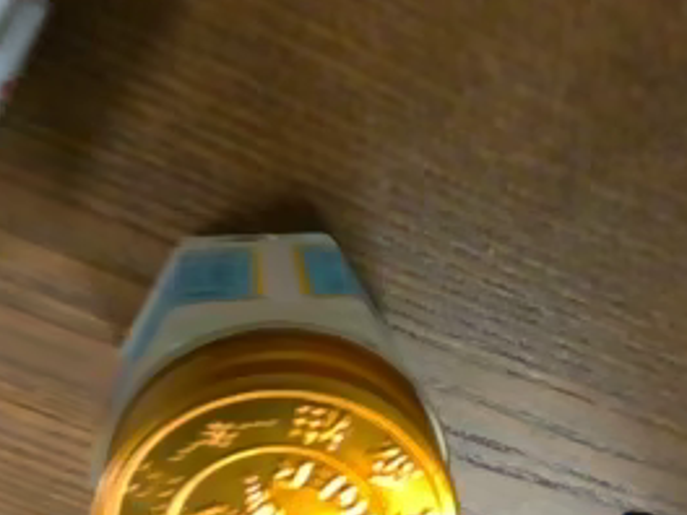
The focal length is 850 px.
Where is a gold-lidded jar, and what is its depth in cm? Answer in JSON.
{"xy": [271, 513], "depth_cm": 8.6}
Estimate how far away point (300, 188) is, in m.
0.13
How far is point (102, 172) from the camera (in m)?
0.13
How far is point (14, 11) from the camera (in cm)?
9.7
